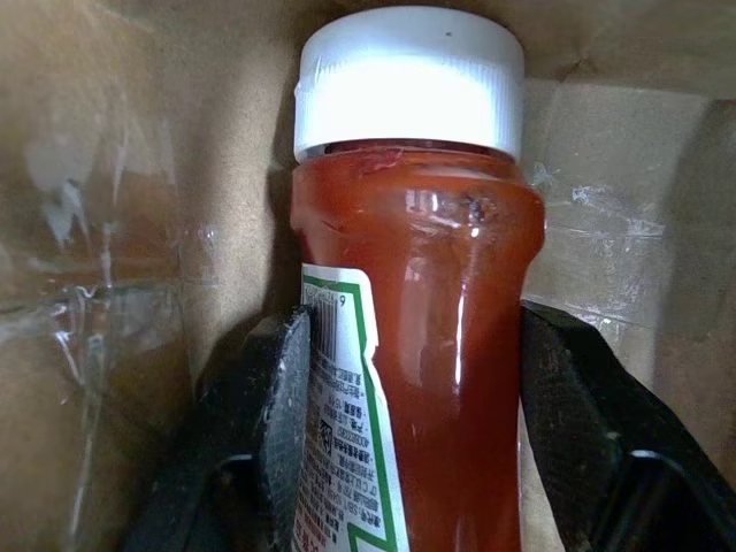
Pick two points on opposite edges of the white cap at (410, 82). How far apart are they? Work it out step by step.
True span ~ 4.3 cm
Endpoints: (297, 85), (521, 81)
Apparent span = sqrt((521 - 297)**2 + (85 - 81)**2) = 224 px
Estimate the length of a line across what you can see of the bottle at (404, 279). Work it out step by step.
True span ~ 4.3 cm
Endpoints: (303, 279), (523, 279)
Apparent span = 523 - 303 = 220 px
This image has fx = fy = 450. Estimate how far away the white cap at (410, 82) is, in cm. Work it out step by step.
Distance = focal length * true span / apparent span = 450 * 4.3 / 224 = 8.6 cm
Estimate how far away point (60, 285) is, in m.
0.071
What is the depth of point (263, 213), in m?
0.102
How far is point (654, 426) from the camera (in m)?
0.062
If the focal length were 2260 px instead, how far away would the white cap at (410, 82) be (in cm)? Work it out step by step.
Distance = focal length * true span / apparent span = 2260 * 4.3 / 224 = 43.4 cm
